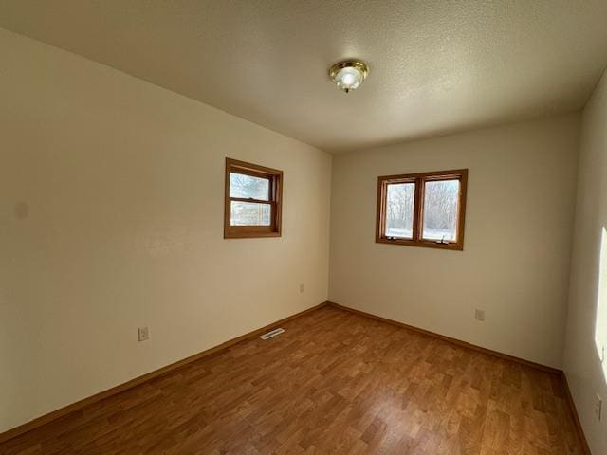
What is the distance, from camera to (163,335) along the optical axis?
2.19 metres

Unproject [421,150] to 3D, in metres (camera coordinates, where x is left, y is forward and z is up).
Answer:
(-1.47, 3.12, 0.96)

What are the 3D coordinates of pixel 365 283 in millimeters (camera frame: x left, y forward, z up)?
(-907, 3654, -824)

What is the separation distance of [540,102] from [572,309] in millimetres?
1764

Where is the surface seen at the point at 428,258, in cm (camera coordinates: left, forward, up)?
(-154, 309, -38)

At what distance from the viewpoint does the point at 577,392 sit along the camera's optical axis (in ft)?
5.92

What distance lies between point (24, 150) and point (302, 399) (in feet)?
8.17

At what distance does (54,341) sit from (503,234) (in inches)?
153

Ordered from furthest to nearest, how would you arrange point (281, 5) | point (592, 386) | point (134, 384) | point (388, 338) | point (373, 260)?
1. point (373, 260)
2. point (388, 338)
3. point (134, 384)
4. point (592, 386)
5. point (281, 5)

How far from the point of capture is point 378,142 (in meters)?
3.32

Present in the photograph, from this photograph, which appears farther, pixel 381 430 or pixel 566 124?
pixel 566 124

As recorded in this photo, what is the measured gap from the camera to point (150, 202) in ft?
6.75

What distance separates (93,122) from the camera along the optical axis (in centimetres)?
176

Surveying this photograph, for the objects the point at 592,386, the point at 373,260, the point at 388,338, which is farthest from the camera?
the point at 373,260

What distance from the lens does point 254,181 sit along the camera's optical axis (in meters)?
2.99

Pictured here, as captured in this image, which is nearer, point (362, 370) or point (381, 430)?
point (381, 430)

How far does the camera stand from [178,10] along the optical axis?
4.26ft

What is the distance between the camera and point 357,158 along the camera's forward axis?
3727mm

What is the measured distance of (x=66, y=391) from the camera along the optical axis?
172 cm

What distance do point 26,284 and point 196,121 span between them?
1707 millimetres

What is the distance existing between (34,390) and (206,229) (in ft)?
5.02

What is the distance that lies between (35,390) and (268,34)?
8.67 ft

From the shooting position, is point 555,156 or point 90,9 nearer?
point 90,9
